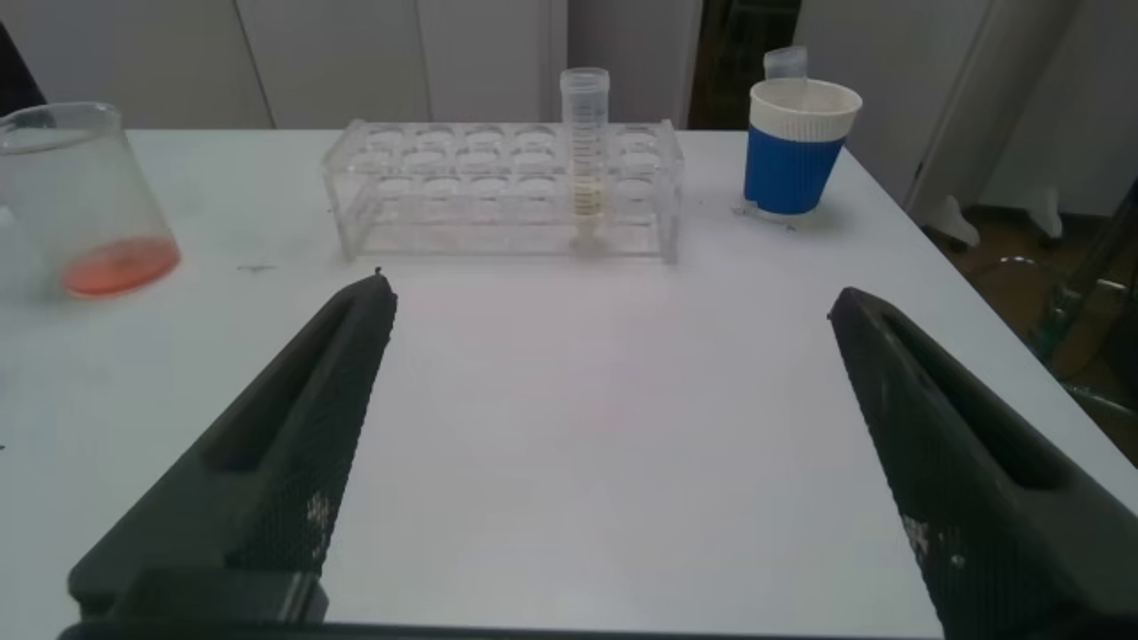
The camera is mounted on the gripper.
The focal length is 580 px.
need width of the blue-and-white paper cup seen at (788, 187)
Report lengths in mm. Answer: I'd estimate 62 millimeters.
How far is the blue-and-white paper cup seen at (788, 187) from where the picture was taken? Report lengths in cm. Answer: It's 43.6 centimeters away.
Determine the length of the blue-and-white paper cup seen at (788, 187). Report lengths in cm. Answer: About 10.1 centimeters.
